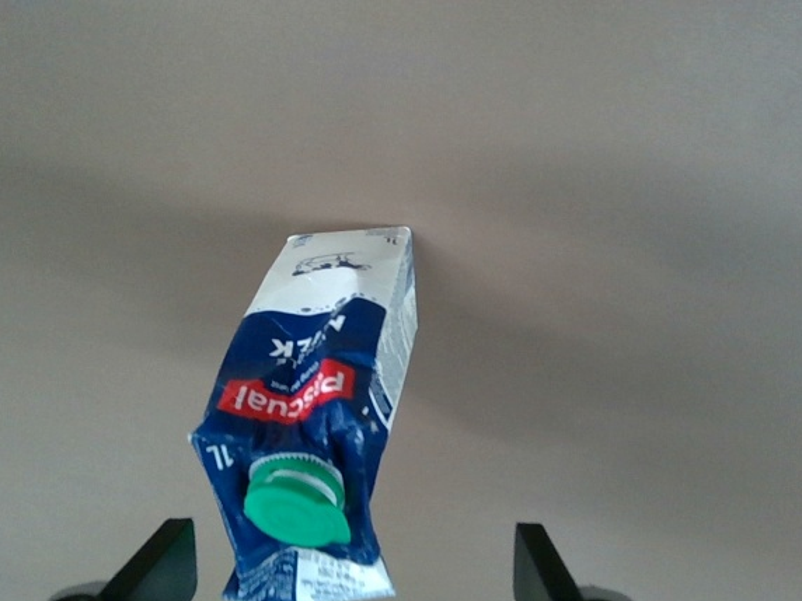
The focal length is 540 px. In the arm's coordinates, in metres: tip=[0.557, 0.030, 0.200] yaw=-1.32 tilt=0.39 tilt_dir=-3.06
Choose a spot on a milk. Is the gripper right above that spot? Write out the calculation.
Milk: pixel (316, 448)
Where the gripper would land: (362, 517)
Offset right in the image ~ -0.014 m
Offset up in the image ~ 0.020 m
Image right, in the arm's axes = (cos(yaw), sin(yaw)) = (cos(-1.32), sin(-1.32)) = (0.248, -0.969)
Image up, in the arm's axes = (-sin(yaw), cos(yaw)) = (0.969, 0.248)
Move = offset right * image right + offset up * image up = -0.014 * (0.248, -0.969) + 0.020 * (0.969, 0.248) = (0.016, 0.019) m
New position = tip + move = (0.557, 0.030) + (0.016, 0.019) = (0.573, 0.049) m
Distance to move = sqrt(0.016**2 + 0.019**2) = 0.025 m
Lined up (within 0.02 m)? 0.025 >= 0.02, so no
